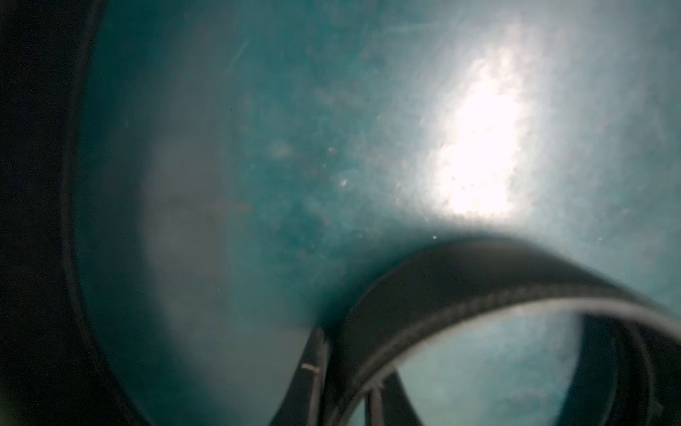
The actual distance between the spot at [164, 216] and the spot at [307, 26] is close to 7.2 centimeters.
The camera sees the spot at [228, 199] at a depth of 8.0 centimeters.
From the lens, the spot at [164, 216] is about 8.0 centimeters away.
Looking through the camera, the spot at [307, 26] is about 6.7 centimeters away.
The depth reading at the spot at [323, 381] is 6.9 centimeters.
